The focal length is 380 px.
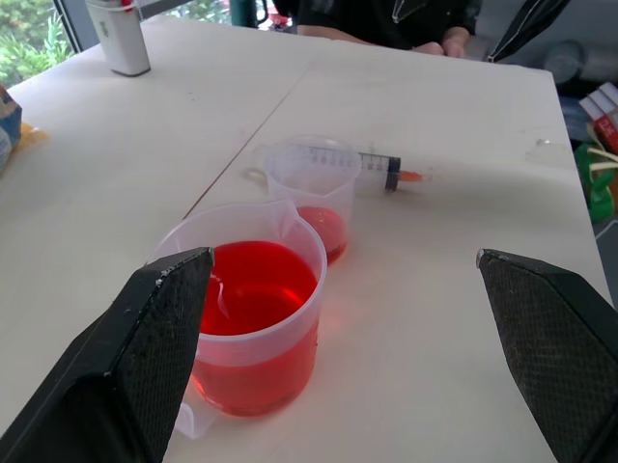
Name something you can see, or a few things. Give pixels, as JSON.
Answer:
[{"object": "person", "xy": [385, 18]}]

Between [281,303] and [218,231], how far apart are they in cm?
6.0

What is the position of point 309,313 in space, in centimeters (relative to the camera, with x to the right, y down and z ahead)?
(0.0, 3.8, 18.6)

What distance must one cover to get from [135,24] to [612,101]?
1423mm

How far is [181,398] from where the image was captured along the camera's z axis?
7.8 cm

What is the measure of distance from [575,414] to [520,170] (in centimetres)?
43.1

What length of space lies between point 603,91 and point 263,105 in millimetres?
1339

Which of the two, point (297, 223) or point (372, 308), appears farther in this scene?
point (372, 308)

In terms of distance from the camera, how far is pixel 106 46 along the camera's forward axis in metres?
0.534

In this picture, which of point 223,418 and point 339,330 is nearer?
point 223,418

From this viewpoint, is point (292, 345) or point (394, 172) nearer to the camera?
point (292, 345)

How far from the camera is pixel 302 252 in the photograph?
0.753 feet

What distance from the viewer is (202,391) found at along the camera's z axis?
0.762 ft

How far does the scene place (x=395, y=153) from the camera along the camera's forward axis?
0.441m

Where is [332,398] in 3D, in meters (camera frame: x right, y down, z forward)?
(0.015, 0.107, 0.249)

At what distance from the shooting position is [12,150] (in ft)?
1.288

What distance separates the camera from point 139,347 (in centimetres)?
6.2

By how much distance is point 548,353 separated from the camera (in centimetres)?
7.1
